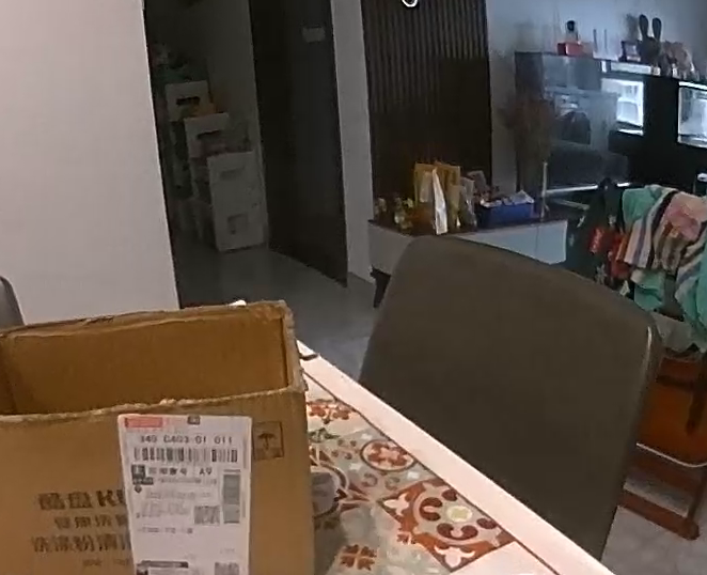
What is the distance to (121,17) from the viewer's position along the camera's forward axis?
1.448 meters

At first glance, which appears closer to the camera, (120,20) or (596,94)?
(120,20)

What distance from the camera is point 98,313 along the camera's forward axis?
161.0 centimetres

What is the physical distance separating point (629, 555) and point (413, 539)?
119.0 cm

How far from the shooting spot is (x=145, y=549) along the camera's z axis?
1.193 feet

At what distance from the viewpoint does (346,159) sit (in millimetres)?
3003

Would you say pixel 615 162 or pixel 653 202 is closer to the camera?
pixel 653 202

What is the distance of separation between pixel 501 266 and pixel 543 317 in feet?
0.261

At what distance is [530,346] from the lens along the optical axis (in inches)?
23.31

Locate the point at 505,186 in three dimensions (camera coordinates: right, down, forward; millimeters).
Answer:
(741, -502, 3134)

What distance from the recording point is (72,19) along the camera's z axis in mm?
1388

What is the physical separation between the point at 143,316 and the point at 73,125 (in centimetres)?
119.2

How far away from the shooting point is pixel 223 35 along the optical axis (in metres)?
3.760

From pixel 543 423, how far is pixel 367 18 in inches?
94.49

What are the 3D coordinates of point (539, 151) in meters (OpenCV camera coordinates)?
(0.879, -0.657, 2.985)

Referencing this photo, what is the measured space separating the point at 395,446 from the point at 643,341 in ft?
0.760

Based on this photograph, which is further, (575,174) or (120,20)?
(575,174)

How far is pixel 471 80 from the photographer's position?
2.929 m

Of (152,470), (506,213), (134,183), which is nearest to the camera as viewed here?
(152,470)

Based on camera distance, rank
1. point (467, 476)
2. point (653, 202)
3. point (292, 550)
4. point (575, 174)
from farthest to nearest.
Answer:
point (575, 174) → point (653, 202) → point (467, 476) → point (292, 550)

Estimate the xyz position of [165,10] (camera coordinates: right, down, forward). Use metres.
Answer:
(-1.246, -2.010, 4.255)

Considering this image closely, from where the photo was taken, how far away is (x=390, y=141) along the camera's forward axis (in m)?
2.816

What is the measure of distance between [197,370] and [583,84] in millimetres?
3220
